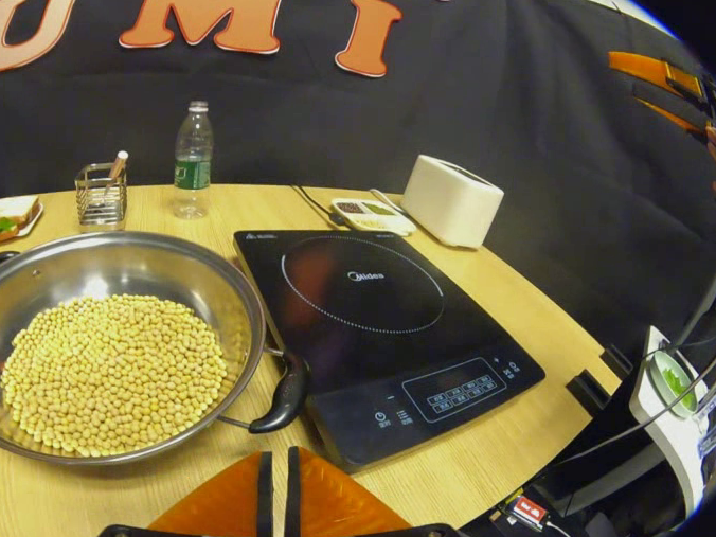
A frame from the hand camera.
Prompt: How far is it from the sandwich at (1, 218) over to the pot at (102, 344)? I need it in meters.
Response: Best guess: 0.368 metres.

Prompt: Determine the distance from the small tray at (372, 214) to the white box at (452, 200). I need it in meters.
Response: The distance is about 0.172 metres.

Prompt: Give an estimate of the distance between pixel (208, 395) and the bottle at (193, 161). I need it in meters.
Response: Estimated: 0.427 metres.

Prompt: Would the bottle at (193, 161) be more than 0.4 metres from the camera in this shot?
Response: yes

